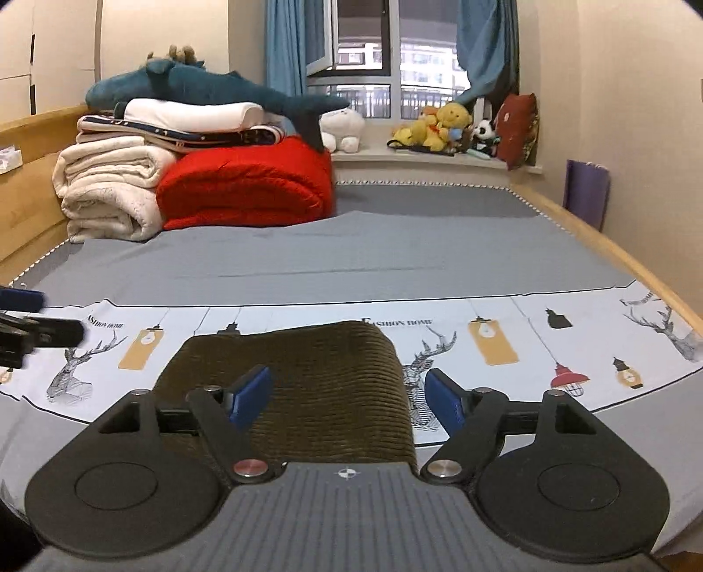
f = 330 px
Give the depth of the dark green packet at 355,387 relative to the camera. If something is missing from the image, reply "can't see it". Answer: can't see it
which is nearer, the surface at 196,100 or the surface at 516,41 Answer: the surface at 196,100
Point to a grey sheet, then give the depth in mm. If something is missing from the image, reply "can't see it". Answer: 352,255, 806 millimetres
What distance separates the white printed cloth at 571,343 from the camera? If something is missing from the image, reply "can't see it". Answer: 491 millimetres
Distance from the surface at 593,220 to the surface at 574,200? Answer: 128 millimetres
